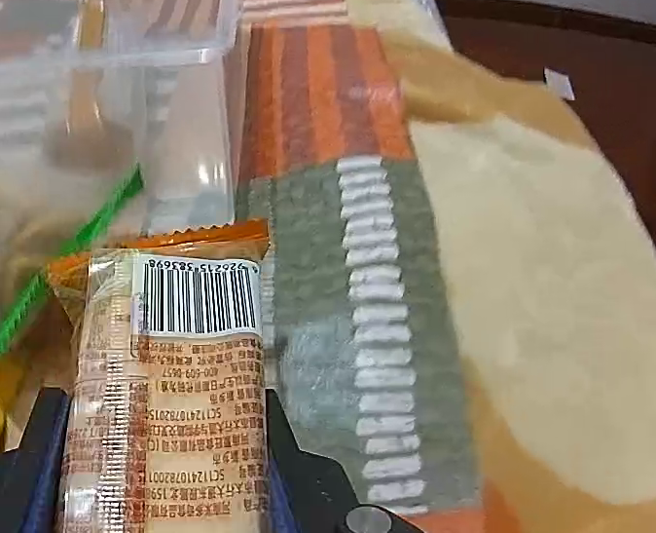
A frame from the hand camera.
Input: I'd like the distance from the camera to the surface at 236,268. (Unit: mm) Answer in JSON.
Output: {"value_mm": 122}
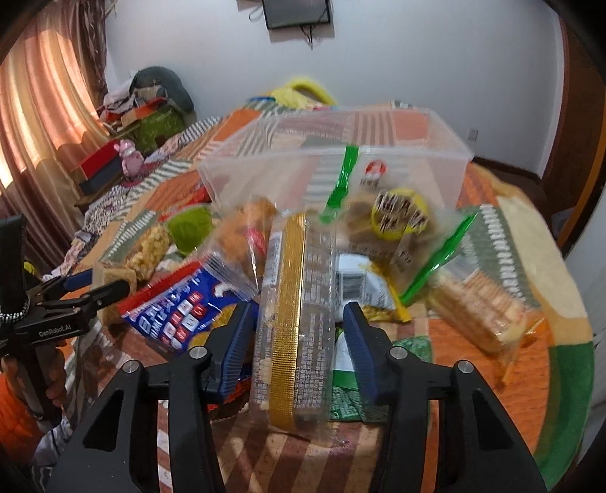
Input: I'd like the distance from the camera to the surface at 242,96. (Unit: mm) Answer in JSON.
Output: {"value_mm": 1361}
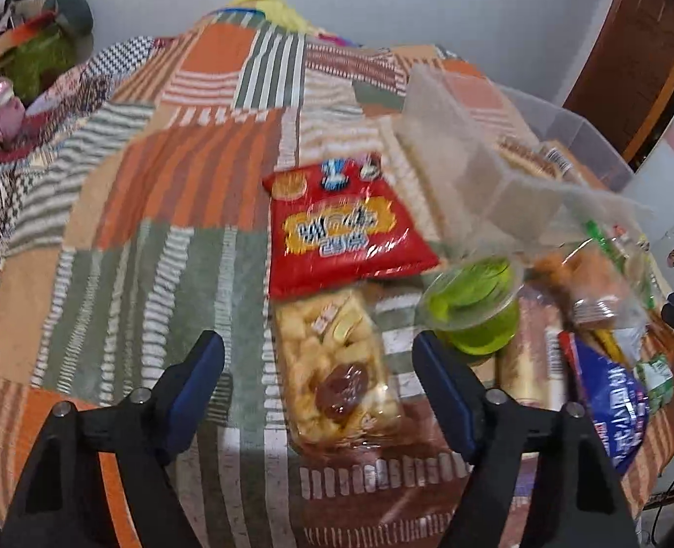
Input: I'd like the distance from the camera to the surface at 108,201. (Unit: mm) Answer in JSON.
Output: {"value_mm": 206}
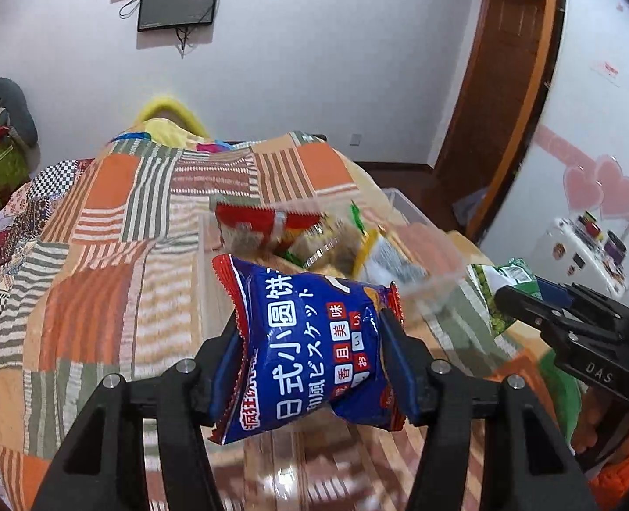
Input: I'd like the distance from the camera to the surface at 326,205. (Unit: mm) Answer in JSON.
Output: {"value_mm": 309}
